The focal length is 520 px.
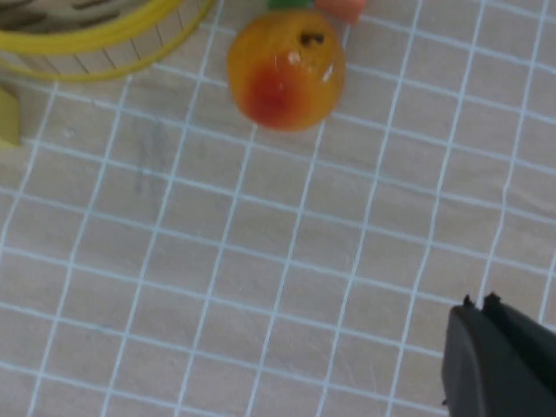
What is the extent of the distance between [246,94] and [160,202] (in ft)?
0.339

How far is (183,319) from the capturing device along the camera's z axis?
373 mm

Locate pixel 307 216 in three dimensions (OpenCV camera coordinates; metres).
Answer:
(0.022, 0.006, 0.389)

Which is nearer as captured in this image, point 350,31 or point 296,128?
point 296,128

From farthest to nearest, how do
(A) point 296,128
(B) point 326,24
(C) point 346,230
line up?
(C) point 346,230 → (A) point 296,128 → (B) point 326,24

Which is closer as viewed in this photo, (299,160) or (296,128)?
(296,128)

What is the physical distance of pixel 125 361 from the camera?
367 mm

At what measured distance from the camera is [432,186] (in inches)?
15.64

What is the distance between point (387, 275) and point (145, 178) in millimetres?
192

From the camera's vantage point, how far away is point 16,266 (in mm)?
373

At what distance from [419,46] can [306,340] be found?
24.1 centimetres

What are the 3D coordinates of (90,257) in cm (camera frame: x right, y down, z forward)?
(-13.5, 3.5, 37.7)

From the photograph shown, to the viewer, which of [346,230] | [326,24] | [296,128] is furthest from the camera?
[346,230]

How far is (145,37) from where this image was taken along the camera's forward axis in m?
0.358

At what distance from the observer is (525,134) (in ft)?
1.335

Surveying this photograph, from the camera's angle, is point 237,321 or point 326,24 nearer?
point 326,24

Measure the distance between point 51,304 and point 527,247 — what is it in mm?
348

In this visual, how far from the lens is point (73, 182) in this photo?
0.384m

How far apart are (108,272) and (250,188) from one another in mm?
119

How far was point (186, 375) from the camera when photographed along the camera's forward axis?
0.368 m

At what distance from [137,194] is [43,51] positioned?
0.112 meters

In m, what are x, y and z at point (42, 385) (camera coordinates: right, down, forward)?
(-0.163, 0.123, 0.363)

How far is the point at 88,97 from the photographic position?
394 mm
